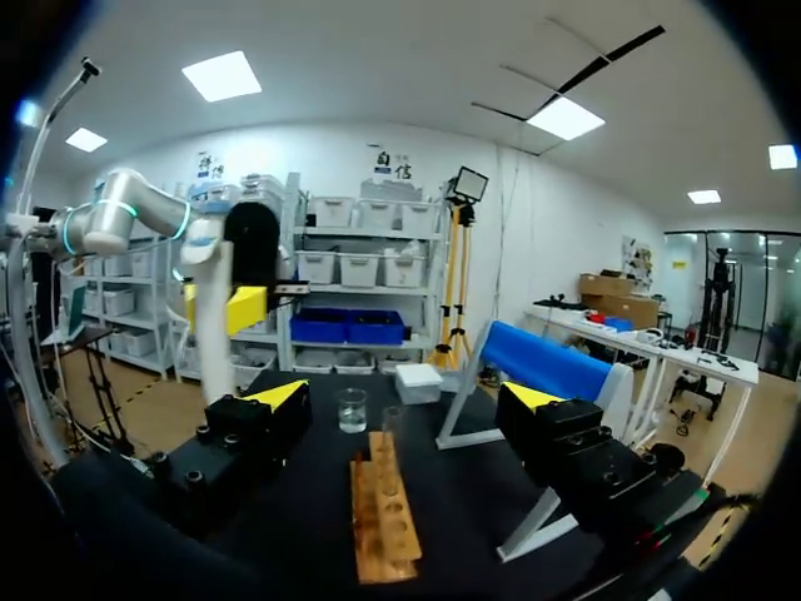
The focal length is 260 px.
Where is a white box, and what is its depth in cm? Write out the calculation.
Position in the image: (359, 268)
Opposite edges: (341, 269), (377, 271)
Span in the image = √((377 − 341)² + (271 − 269)²) = 36 px
Physical span ≈ 25.5 cm
Distance = focal length × physical span / span in the image = 260 × 25.5 / 36 = 184.2 cm
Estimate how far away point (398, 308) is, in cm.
252.3
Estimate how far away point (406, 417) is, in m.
0.579
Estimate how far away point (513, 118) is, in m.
1.976
